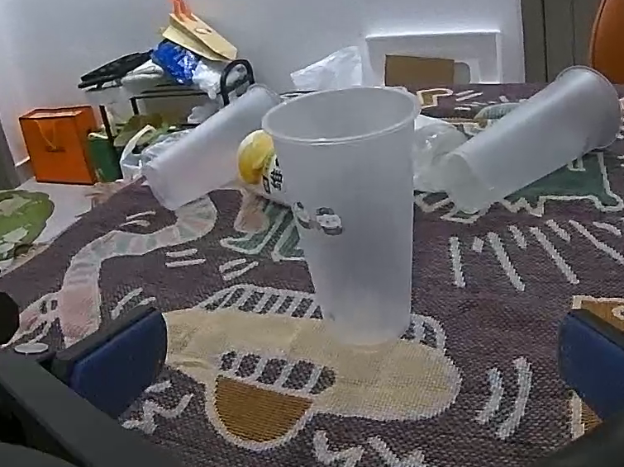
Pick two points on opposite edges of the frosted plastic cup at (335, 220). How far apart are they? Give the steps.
Physical size ≈ 14.0 cm
Edges: (332, 325), (341, 89)
Size in the image = √((341 − 332)² + (325 − 89)²) = 236 px
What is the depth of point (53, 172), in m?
2.645
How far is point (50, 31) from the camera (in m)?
2.491
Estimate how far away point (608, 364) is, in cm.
10.3
